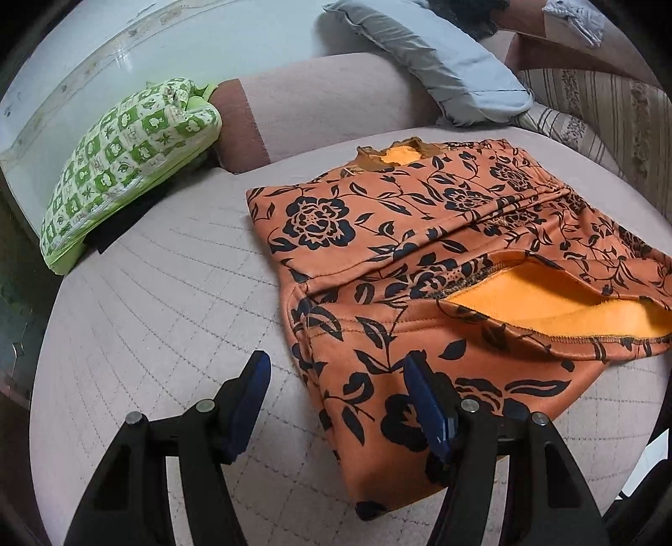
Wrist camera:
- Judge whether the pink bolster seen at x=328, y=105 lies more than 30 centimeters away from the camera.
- Yes.
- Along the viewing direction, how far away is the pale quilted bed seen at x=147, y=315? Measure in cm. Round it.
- About 24 centimeters.
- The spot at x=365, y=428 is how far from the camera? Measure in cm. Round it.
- About 11 centimeters.
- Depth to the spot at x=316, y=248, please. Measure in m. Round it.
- About 0.21 meters.
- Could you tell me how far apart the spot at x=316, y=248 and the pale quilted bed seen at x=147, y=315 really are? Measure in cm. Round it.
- About 21 centimeters.
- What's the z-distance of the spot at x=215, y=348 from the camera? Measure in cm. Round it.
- About 20 centimeters.
